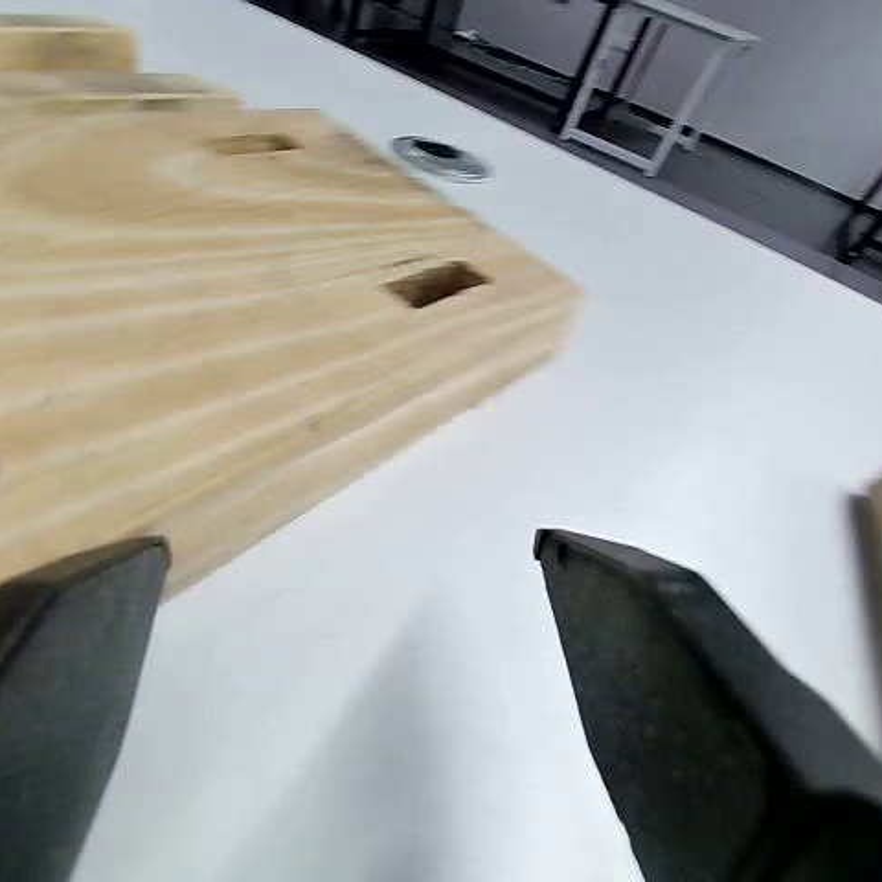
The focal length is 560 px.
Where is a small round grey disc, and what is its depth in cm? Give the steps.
Location: (434, 157)
Edges: (391, 143), (489, 176)
Size in the image = sqrt((489 - 391)**2 + (176 - 143)**2) = 103 px
Real size ~ 6.3 cm
Depth = focal length * real size / size in the image = 560 * 6.3 / 103 = 34.3 cm
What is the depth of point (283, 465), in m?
0.124
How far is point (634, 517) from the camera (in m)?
0.166
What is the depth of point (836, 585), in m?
0.162
